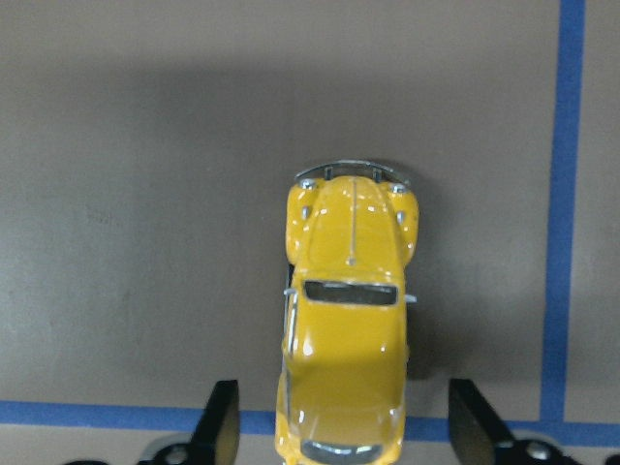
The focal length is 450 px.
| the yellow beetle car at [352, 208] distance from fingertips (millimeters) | 67 |
